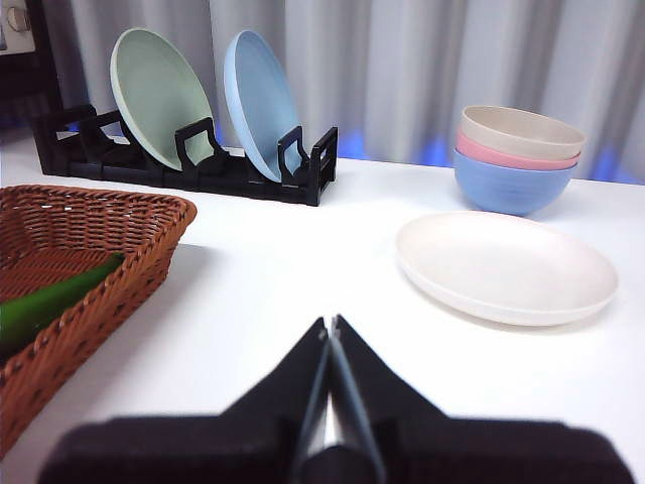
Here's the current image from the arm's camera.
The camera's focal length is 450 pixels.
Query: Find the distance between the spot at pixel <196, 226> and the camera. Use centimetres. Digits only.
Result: 53.0
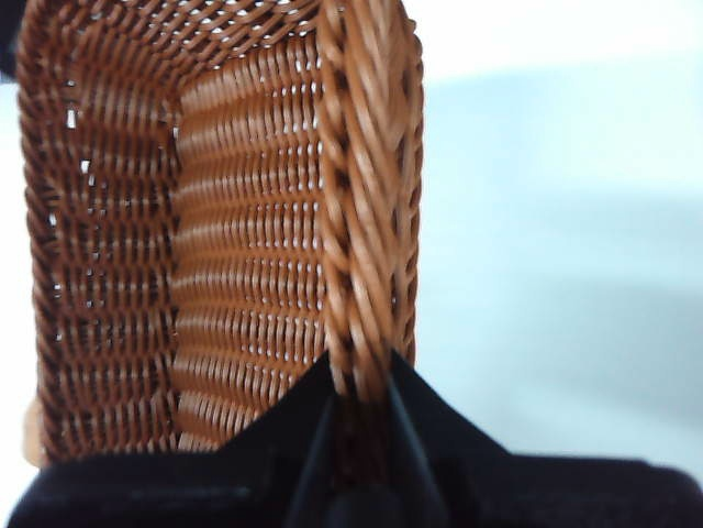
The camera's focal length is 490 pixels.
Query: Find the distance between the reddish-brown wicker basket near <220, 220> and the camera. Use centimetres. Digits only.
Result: 23.4
